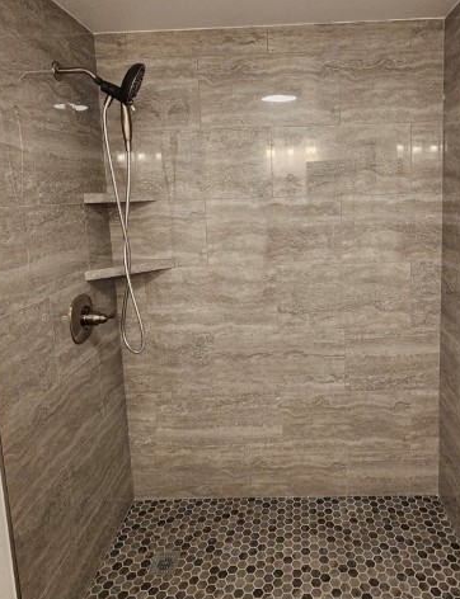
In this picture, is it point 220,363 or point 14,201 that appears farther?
point 220,363

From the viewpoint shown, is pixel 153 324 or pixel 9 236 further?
pixel 153 324

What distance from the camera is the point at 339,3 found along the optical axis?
173cm

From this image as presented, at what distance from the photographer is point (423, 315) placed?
6.91 feet

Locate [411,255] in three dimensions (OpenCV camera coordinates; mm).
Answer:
(834, -202, 2066)

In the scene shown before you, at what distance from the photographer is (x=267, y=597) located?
179 cm

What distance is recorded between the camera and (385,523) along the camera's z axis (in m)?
2.11

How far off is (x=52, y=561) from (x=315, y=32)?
7.47ft

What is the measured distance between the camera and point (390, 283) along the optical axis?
2098 millimetres

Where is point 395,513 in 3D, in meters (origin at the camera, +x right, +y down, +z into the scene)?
(0.79, 1.01, 2.17)

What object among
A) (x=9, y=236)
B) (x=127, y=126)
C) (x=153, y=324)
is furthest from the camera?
(x=153, y=324)

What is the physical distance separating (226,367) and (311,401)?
445 mm

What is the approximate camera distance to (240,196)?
2.12 metres

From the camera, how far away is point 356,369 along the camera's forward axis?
7.21ft

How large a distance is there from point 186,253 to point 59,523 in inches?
46.0

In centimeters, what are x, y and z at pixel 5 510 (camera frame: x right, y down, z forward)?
(-65, 62, 149)

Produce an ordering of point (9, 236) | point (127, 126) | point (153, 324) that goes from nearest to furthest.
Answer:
point (9, 236), point (127, 126), point (153, 324)

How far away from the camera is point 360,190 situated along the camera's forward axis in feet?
6.69

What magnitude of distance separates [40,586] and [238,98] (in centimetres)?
198

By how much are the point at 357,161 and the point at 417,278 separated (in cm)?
60

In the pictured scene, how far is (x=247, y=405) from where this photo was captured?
231cm

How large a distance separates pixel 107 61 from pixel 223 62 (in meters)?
0.51

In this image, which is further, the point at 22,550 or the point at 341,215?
the point at 341,215
